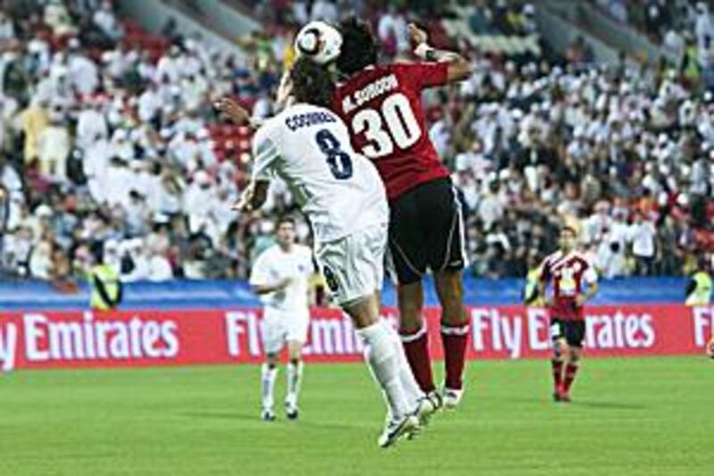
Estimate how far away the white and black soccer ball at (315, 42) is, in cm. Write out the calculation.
Opposite edges: (293, 42), (343, 42)
Physical span ≈ 33.5 cm
Span in the image = 343 - 293 = 50 px
Focal length ≈ 2430 px
Depth = focal length * physical span / span in the image = 2430 * 33.5 / 50 = 1628.1 cm
